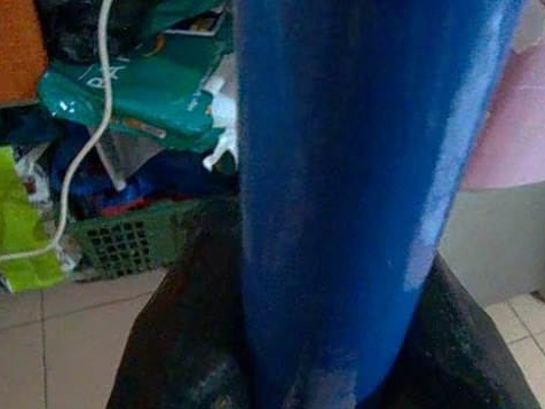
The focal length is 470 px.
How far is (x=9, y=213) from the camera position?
2.204ft

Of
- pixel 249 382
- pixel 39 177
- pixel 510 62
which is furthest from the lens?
pixel 39 177

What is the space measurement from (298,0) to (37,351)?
3.000 feet

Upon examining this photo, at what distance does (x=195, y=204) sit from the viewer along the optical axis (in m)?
0.72

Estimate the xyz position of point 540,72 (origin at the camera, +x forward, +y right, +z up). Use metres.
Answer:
(0.344, 0.200, 0.098)

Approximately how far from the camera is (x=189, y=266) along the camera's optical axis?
66 mm

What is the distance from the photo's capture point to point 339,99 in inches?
1.78

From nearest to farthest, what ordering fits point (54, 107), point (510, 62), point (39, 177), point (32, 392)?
point (510, 62)
point (54, 107)
point (39, 177)
point (32, 392)

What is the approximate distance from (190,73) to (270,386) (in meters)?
0.48

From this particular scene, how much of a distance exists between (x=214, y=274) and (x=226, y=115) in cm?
43.7

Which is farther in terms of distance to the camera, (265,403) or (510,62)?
(510,62)

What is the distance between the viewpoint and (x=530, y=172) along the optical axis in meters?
0.45

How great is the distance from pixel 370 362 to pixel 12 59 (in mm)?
509

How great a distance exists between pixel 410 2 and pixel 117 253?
0.79 meters

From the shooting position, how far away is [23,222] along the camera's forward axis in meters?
0.69

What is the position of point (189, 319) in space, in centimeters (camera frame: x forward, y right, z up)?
(6.0, -1.1, -1.5)

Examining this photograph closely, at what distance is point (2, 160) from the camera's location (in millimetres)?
589

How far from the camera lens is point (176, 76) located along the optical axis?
0.50 metres

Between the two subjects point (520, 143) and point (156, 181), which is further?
point (156, 181)

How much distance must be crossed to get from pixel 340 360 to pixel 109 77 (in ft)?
1.50

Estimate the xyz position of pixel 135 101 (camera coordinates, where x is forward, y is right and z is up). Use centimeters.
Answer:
(47.1, -14.1, 10.6)

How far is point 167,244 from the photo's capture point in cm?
79.1
